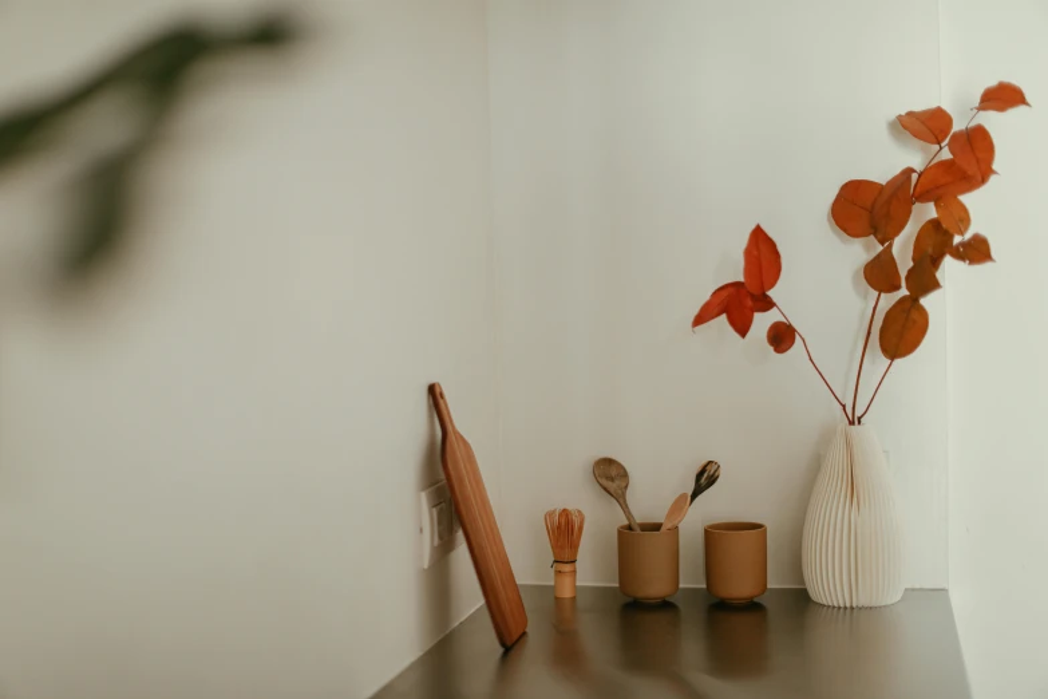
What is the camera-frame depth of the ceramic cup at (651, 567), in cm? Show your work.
Opposite edges: (648, 522), (648, 601)
True size across the line of sight ≈ 11.5 cm
Size in the image = 601 - 522 = 79 px
Focal length ≈ 960 px
Depth = focal length · true size / size in the image = 960 · 11.5 / 79 = 139.7 cm
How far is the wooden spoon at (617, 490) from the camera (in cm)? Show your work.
Opposite edges: (592, 465), (640, 531)
True size across the line of sight ≈ 12.6 cm
Size in the image = √((640 - 592)² + (531 - 465)²) = 82 px
Depth = focal length · true size / size in the image = 960 · 12.6 / 82 = 147.5 cm
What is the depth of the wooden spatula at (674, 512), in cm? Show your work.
Opposite edges: (687, 492), (666, 531)
True size across the line of sight ≈ 6.5 cm
Size in the image = √((687 - 666)² + (531 - 492)²) = 44 px
Depth = focal length · true size / size in the image = 960 · 6.5 / 44 = 141.8 cm
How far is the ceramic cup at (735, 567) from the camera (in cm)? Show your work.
Opposite edges: (735, 521), (735, 603)
True size across the line of sight ≈ 11.9 cm
Size in the image = 603 - 521 = 82 px
Depth = focal length · true size / size in the image = 960 · 11.9 / 82 = 139.3 cm
